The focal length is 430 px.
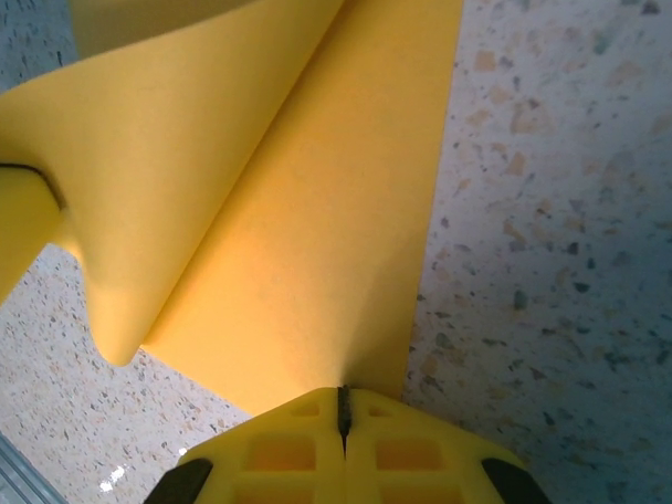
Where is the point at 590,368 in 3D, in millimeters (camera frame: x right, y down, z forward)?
(38, 17, 64)

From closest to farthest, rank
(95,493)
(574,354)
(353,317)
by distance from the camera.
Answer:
(574,354) < (353,317) < (95,493)

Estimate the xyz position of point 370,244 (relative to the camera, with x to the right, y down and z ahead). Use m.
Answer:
(0.006, -0.001, 0.078)

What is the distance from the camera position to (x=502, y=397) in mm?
73

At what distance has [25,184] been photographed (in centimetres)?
8.4

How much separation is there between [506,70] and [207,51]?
43 millimetres

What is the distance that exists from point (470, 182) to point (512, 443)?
0.046 m

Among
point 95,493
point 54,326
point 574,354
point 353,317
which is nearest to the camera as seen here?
point 574,354

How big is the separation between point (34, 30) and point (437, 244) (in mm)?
125

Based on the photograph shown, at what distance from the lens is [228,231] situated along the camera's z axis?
0.097 metres

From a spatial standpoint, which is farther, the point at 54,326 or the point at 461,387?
the point at 54,326

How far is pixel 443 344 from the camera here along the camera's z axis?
77 mm

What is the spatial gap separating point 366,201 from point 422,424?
39 mm

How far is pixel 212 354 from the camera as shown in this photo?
0.381ft

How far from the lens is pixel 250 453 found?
6.7cm

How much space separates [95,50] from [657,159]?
4.57 inches

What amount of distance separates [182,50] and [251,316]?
5.9cm

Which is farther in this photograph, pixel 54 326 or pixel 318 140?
pixel 54 326

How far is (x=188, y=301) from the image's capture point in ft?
0.373

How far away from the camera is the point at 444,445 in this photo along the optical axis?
0.218 feet

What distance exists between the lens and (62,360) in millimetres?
182

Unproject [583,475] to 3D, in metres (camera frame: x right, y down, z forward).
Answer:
(0.040, 0.037, 0.069)

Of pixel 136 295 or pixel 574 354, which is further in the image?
pixel 136 295
